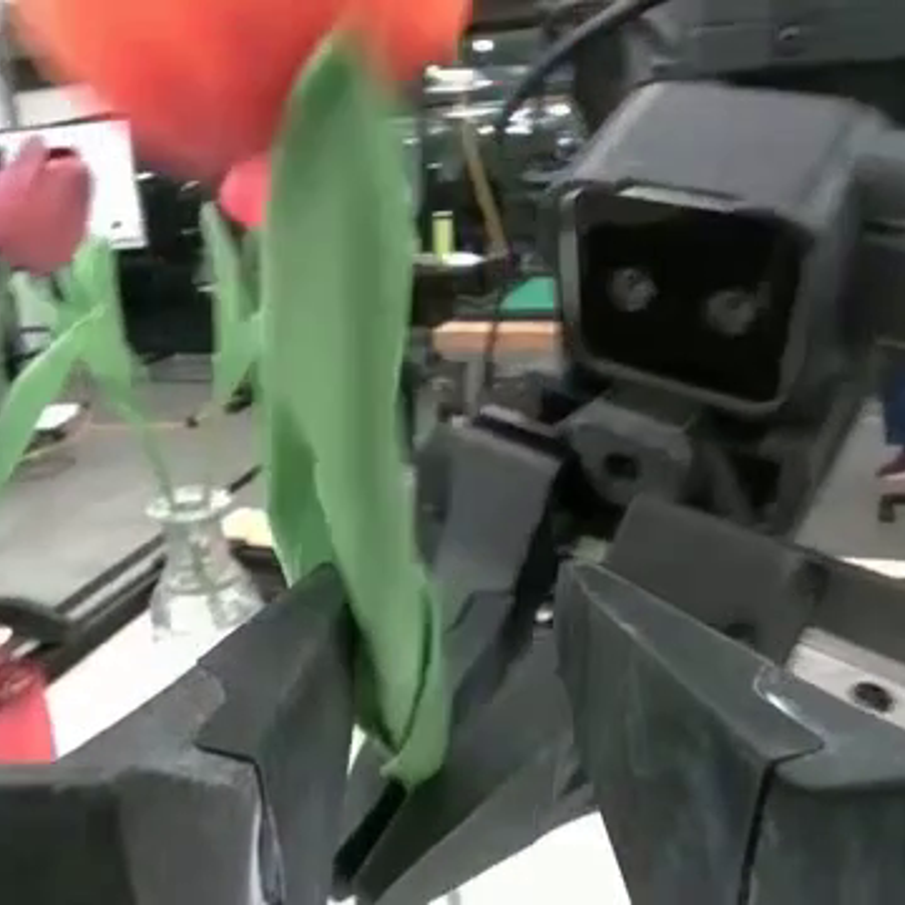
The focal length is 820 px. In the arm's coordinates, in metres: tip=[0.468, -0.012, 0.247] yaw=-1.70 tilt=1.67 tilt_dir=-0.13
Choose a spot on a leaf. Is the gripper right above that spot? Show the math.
Leaf: at (385, 692)
Where the gripper would land: (459, 787)
Gap right in the image: about -0.009 m
Gap up in the image: about -0.012 m, after correcting for the viewing angle (in raw pixels, the point is above the landing spot)
Image right, in the arm's axes = (cos(yaw), sin(yaw)) = (cos(-1.70), sin(-1.70)) = (-0.129, -0.992)
Image up, in the arm's axes = (-sin(yaw), cos(yaw)) = (0.992, -0.129)
Move = gap right * image right + gap up * image up = -0.009 * (-0.129, -0.992) + (-0.012) * (0.992, -0.129) = (-0.011, 0.010) m
Goal = tip + move = (0.468, -0.012) + (-0.011, 0.010) = (0.457, -0.002) m
Length of the move = sqrt((-0.011)^2 + 0.010^2) = 0.015 m
Lined up (within 0.02 m)? 0.015 < 0.02, so yes
